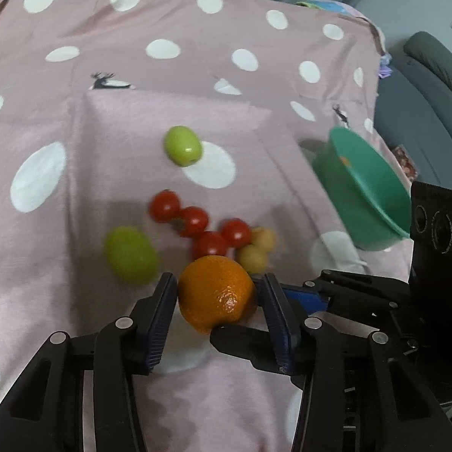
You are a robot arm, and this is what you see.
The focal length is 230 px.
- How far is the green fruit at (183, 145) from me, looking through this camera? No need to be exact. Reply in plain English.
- From where the picture was taken, the green fruit at (183, 145) is about 0.23 m away.
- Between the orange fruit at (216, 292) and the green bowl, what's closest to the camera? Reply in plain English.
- Between the orange fruit at (216, 292) and the green bowl, the one that comes first in depth is the orange fruit.
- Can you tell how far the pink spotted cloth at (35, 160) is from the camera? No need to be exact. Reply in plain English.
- Along the camera's viewing axis, the pink spotted cloth at (35, 160) is 0.16 m out.
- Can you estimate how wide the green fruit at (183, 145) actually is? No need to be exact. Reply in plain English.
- The width across the green fruit at (183, 145) works out to 0.04 m.
